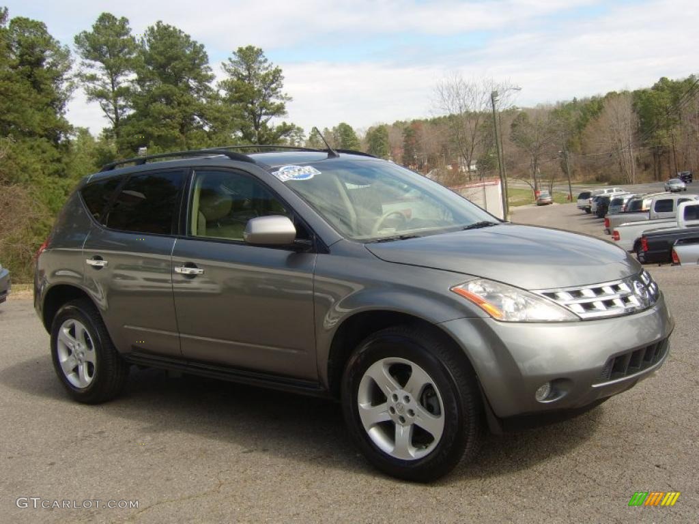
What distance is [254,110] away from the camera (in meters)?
61.6

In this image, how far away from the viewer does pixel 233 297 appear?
4258mm

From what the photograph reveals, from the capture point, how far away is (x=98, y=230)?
17.4ft

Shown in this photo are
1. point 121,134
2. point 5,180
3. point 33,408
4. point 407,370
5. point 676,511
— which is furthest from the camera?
point 121,134

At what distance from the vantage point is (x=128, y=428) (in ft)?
15.8

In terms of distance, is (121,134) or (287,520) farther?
(121,134)

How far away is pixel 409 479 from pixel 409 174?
8.00ft

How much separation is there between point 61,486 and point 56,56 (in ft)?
158

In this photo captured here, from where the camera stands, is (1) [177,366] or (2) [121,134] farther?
(2) [121,134]

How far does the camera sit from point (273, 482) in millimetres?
3715

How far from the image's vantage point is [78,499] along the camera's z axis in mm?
3686

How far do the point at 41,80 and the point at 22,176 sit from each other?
18.2m

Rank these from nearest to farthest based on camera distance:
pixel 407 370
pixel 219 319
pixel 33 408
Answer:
pixel 407 370 < pixel 219 319 < pixel 33 408

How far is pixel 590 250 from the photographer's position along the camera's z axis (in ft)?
12.6

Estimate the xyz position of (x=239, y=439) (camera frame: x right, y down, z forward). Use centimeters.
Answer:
(-70, 113, 441)

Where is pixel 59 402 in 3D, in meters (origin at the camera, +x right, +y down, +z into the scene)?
(-2.34, 1.13, 5.59)

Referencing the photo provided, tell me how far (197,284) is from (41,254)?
204cm

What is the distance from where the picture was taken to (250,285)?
164 inches

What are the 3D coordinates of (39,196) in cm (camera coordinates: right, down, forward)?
(-1237, -263, 2766)

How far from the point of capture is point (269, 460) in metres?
4.02

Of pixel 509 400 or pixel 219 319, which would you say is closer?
pixel 509 400

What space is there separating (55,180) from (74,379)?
39.1m

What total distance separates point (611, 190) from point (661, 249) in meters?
58.2
